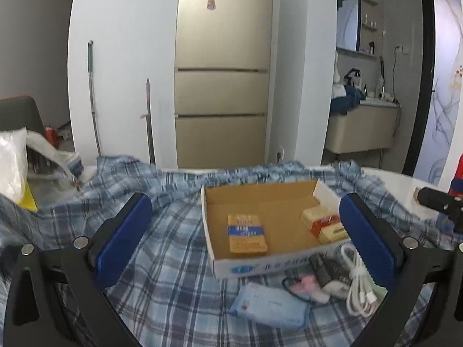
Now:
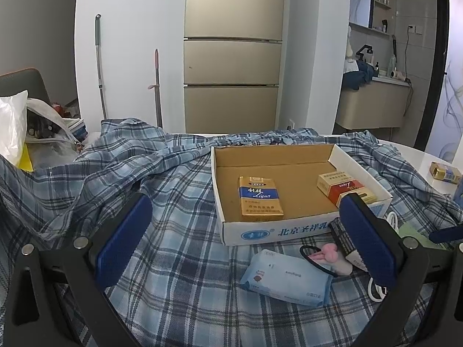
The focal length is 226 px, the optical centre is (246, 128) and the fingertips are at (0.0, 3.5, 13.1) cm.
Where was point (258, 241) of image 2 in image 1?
[245, 274]
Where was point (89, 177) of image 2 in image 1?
[90, 216]
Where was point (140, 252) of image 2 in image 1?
[141, 284]
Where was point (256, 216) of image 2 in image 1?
[242, 253]
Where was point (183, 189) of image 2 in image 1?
[177, 226]
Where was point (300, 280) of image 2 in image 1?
[281, 308]
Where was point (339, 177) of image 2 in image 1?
[321, 211]
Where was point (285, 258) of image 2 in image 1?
[268, 289]
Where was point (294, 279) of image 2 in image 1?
[276, 308]
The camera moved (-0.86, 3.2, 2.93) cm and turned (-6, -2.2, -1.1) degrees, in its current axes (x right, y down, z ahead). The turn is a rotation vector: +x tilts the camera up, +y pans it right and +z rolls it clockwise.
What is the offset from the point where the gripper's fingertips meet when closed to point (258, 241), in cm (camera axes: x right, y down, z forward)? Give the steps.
Match in image 1: (245, 274)
Lens distortion: too large to triangulate
Depth by eye ≈ 23.5 cm
Right of the camera ≈ 1.4 cm
Down from the camera ≈ 12.9 cm
From the fingertips = (right, down, depth) - fingertips = (1.4, 12.9, 23.5) - (0.0, 3.5, 13.1) = (1.4, 9.4, 10.4) cm
Would closing now pinch that exact spot? no
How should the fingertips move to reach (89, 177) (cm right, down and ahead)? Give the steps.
Match in image 1: (90, 216)
Lens distortion: too large to triangulate
Depth by eye ≈ 26.5 cm
Right of the camera ≈ -22.8 cm
Down from the camera ≈ 7.1 cm
From the fingertips = (right, down, depth) - fingertips = (-22.8, 7.1, 26.5) - (0.0, 3.5, 13.1) = (-22.8, 3.6, 13.4) cm
Would closing now pinch that exact spot? no
